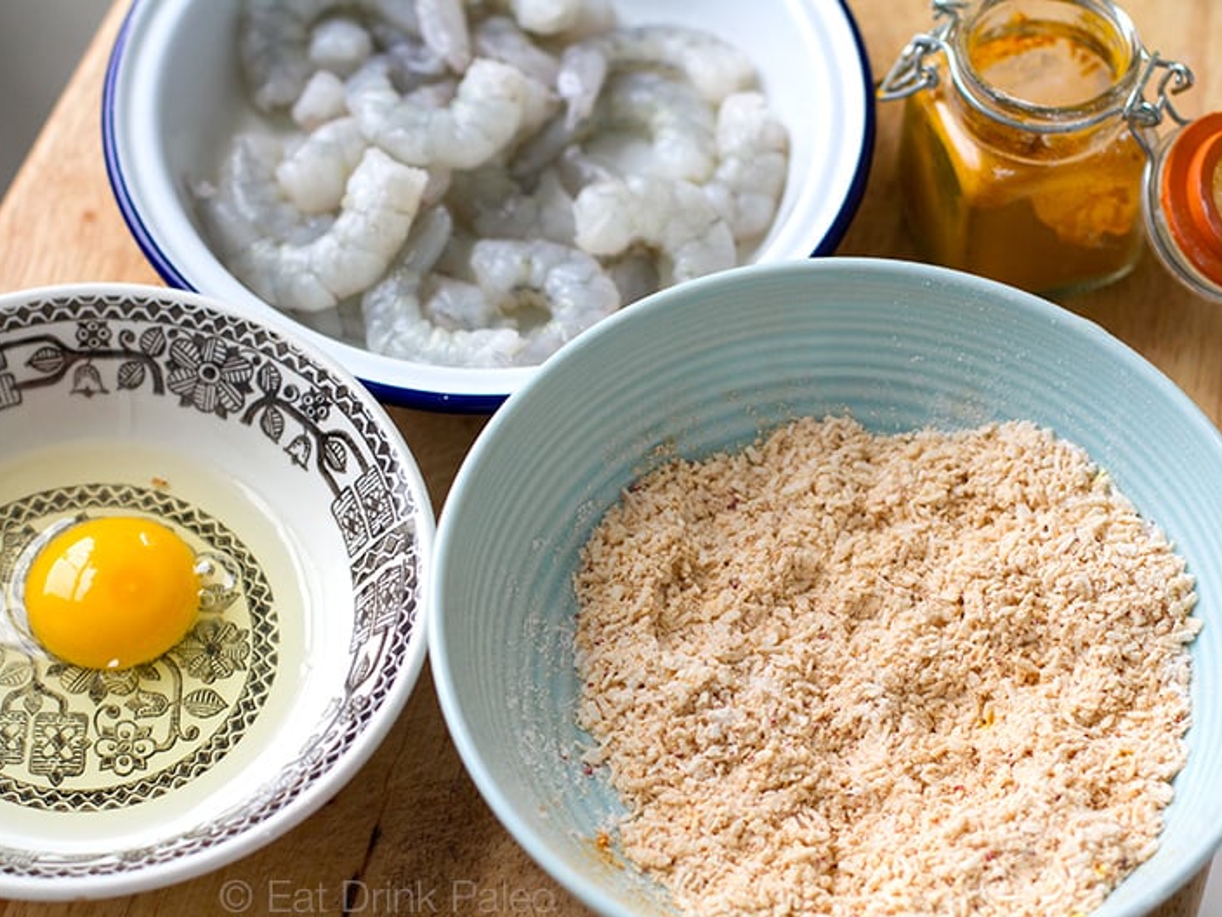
the raw shrimp seen at (485, 301) distance from pixel (754, 349):
77 millimetres
depth of the raw shrimp seen at (485, 301):
529 millimetres
straight-line distance pixel (936, 754) to pixel (39, 461):
209 millimetres
pixel (624, 693) depth from viewpoint:
451 millimetres
camera depth of pixel (936, 754):
440 millimetres
lens-to-pixel (754, 349) distance:
483 millimetres
